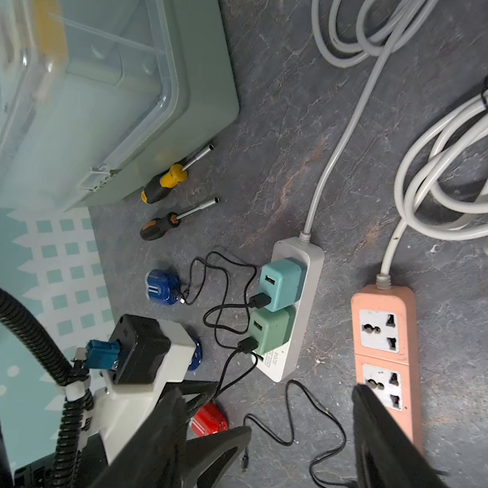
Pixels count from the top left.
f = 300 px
Give the horizontal offset in the image from the fingertips to the screwdriver at (164, 182). In inches, please. Reply in plain English. In the left-right direction, the screwdriver at (164, 182) is displaced from the claw by 6.4 in to the left.
What is the forward (approach-axis) distance from the jaw tips to the screwdriver at (164, 182) (inches)? Reply in plain English. Projected onto the approach axis, the distance from the fingertips to the screwdriver at (164, 182) comes to 15.8 in.
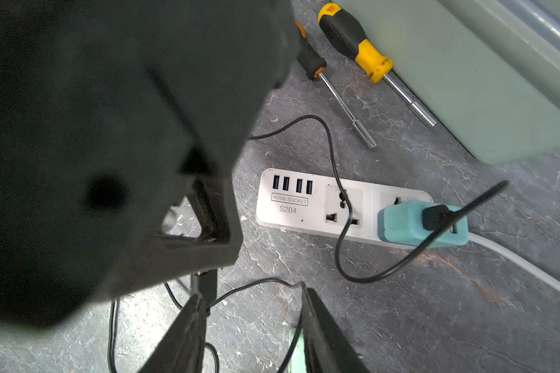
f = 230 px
Give the horizontal offset in the image from the fingertips to the white power strip at (298, 201). In inches, please. Reply in plain English. In the left-right direction, the white power strip at (298, 201) is displaced from the claw by 1.7 in to the right.
What is the forward (approach-axis) distance from the jaw tips to the teal adapter at (408, 221) (inches)? Reply in plain English. Projected onto the approach axis, the distance from the fingertips to the teal adapter at (408, 221) comes to 2.9 in.
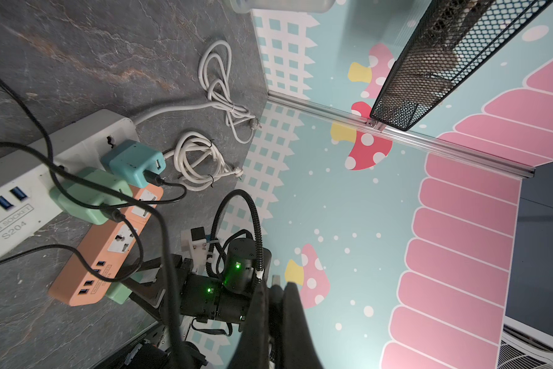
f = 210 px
Give the horizontal offset in the image from the fingertips to the green charger block at (94, 197). In inches, please. Reply in plain English. In the left-right direction, the green charger block at (94, 197) is displaced from the claw by 6.2 in to the left.
What is the forward (approach-axis) distance from the jaw tips to the green charger block at (94, 197) (inches)? Reply in plain English. Projected onto the approach axis, the distance from the fingertips to the green charger block at (94, 197) comes to 3.6 in.
